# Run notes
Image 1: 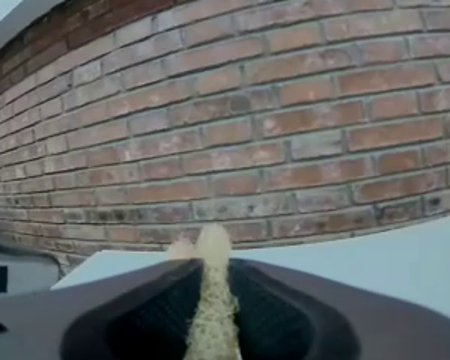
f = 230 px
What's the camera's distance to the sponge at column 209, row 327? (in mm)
103 mm
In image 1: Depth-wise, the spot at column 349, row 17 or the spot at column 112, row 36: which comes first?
The spot at column 349, row 17
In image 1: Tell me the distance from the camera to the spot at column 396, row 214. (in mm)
454 mm
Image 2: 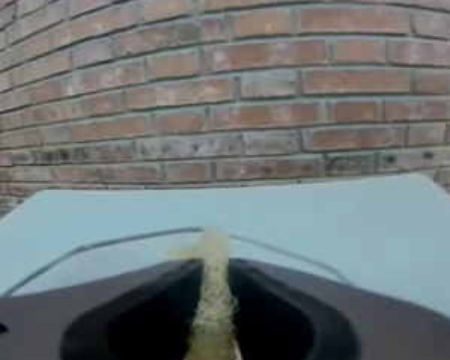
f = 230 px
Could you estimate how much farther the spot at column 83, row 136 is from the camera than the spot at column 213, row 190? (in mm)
107 mm
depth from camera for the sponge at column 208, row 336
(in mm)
101 mm
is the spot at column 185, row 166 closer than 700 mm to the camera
Yes
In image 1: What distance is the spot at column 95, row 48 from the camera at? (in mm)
495 mm
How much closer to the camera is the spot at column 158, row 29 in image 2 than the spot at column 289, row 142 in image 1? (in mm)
93 mm
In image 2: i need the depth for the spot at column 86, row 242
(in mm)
295 mm
